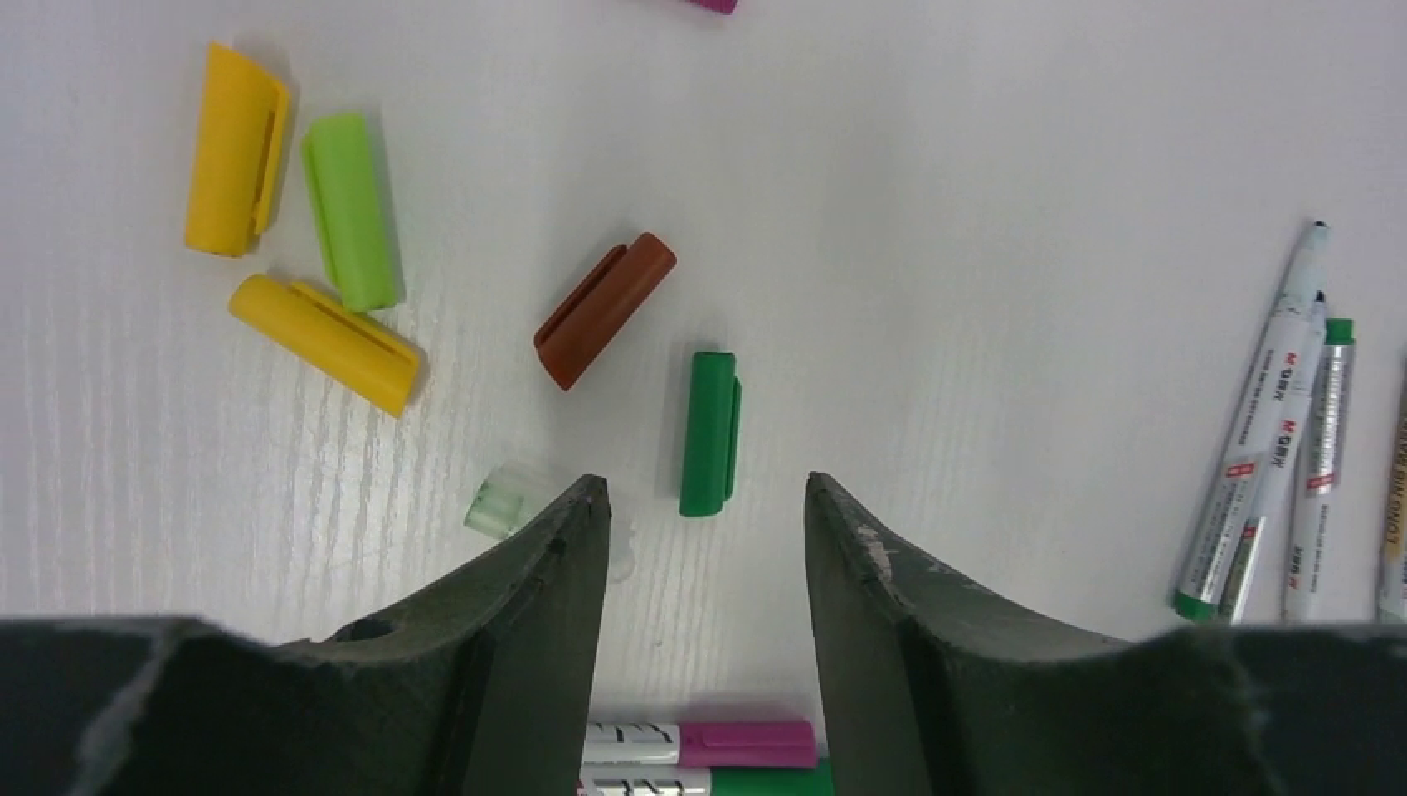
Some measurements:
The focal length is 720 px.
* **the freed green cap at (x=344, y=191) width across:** 1.4 centimetres
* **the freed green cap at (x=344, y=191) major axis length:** 4.1 centimetres
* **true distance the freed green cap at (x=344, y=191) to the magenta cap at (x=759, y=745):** 17.3 centimetres
